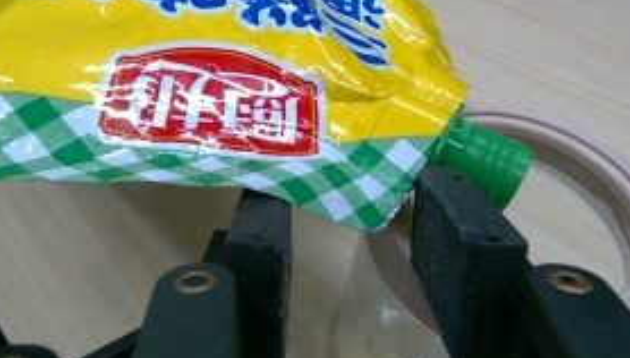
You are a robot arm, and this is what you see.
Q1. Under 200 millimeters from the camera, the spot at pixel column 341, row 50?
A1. Yes

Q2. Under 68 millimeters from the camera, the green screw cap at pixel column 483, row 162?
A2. No

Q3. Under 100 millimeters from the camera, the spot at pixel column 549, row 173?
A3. No

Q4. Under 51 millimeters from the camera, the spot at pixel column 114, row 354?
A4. No

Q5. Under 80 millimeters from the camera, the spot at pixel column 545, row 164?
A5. No

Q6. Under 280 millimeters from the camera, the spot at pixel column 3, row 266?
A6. Yes

